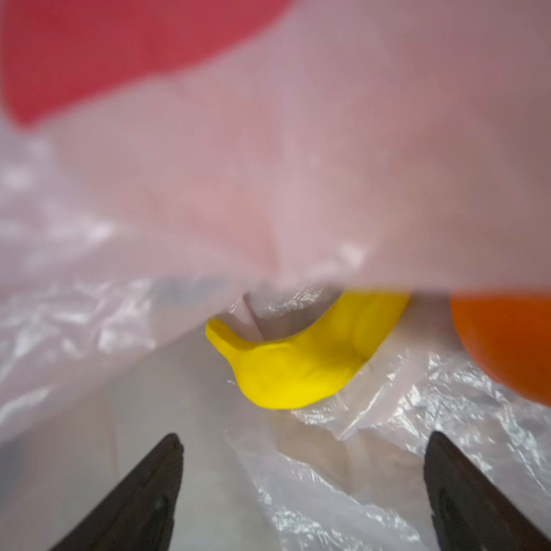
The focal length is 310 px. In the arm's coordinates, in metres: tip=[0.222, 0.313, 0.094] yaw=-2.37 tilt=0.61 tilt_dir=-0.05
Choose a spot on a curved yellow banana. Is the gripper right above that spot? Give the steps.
Curved yellow banana: pixel (291, 372)
Going straight down, the gripper lands at: (345, 391)
Offset right in the picture ~ -0.024 m
Offset up in the picture ~ 0.005 m
Picture right, in the arm's axes = (cos(yaw), sin(yaw)) = (cos(-2.37), sin(-2.37)) = (-0.717, -0.697)
Picture up, in the arm's axes = (-sin(yaw), cos(yaw)) = (0.697, -0.717)
Move = offset right * picture right + offset up * picture up = -0.024 * (-0.717, -0.697) + 0.005 * (0.697, -0.717) = (0.021, 0.013) m
New position = tip + move = (0.222, 0.313) + (0.021, 0.013) = (0.243, 0.326) m
Length of the move = sqrt(0.021**2 + 0.013**2) = 0.025 m
Lined up (within 0.02 m)? 0.025 >= 0.02, so no
